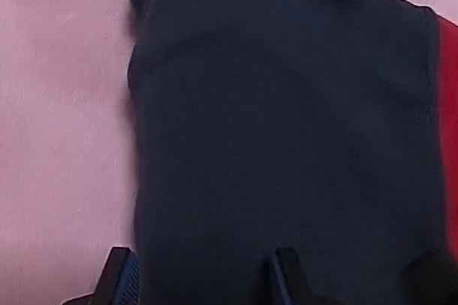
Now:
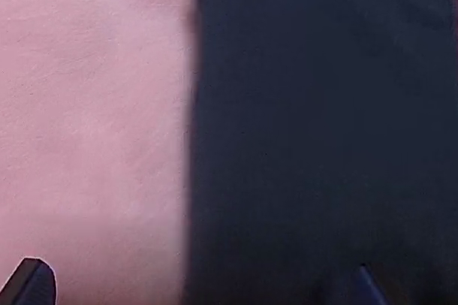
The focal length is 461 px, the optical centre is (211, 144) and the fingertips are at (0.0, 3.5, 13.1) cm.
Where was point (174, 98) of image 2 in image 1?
[109, 202]
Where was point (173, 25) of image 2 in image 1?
[101, 117]
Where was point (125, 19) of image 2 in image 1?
[44, 115]
